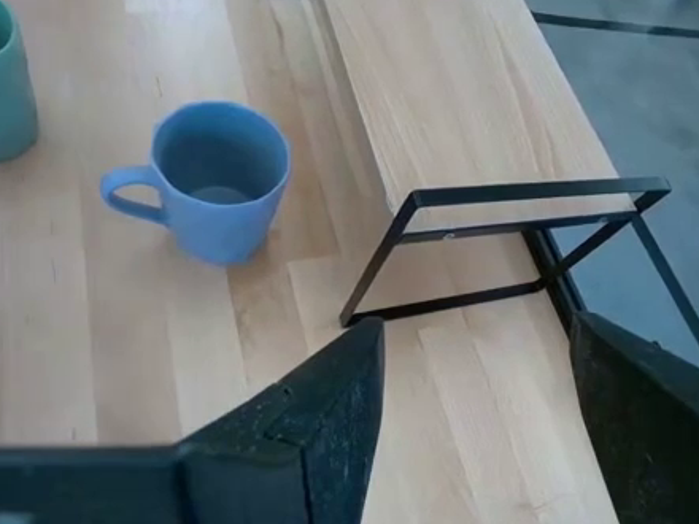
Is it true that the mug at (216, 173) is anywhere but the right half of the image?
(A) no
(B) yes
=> (B) yes
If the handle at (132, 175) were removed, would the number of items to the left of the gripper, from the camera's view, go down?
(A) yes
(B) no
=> (A) yes
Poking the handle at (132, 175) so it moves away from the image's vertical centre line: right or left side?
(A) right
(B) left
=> (A) right
